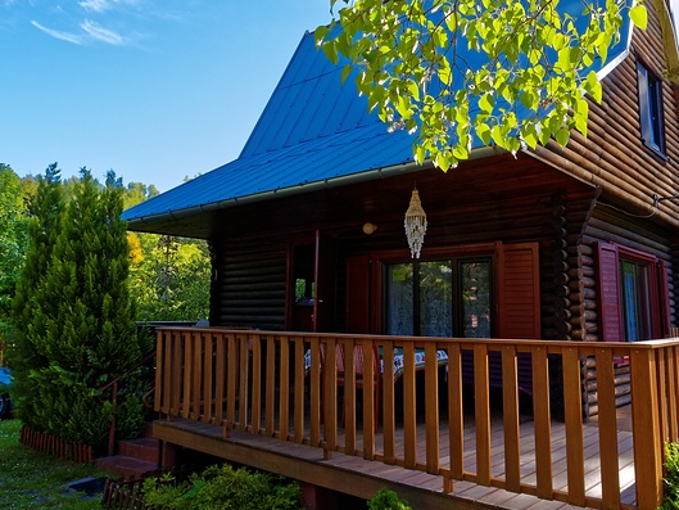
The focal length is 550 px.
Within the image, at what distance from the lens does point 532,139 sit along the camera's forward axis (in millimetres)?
4293

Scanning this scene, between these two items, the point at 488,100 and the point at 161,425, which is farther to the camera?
the point at 161,425

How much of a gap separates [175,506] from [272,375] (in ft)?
4.36

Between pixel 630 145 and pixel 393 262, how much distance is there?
3.96m

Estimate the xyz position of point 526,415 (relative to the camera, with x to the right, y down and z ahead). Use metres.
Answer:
(2.25, 1.90, 6.55)

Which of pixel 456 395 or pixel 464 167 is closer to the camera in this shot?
pixel 456 395

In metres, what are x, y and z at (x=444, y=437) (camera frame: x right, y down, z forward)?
(1.01, 1.71, 5.26)

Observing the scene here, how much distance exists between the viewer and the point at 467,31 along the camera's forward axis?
432cm

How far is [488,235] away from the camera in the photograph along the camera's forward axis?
23.9ft

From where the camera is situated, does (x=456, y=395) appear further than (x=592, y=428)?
No

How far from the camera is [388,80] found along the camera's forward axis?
4.07 meters

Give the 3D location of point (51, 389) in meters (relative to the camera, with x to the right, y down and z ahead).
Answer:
(-3.64, 1.71, 7.42)

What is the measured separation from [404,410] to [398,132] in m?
3.75

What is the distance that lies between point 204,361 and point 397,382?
88.1 inches

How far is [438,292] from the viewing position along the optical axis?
25.7 ft

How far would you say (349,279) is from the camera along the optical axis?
8735mm

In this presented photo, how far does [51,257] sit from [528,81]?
6.33m

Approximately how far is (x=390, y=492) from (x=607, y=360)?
163cm

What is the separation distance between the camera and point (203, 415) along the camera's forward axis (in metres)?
5.79

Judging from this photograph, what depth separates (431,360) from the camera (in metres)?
4.02

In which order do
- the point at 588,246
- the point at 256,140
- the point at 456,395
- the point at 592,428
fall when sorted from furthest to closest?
the point at 256,140
the point at 588,246
the point at 592,428
the point at 456,395

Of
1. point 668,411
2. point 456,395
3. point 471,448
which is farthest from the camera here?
point 471,448

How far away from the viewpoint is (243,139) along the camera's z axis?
1206 cm
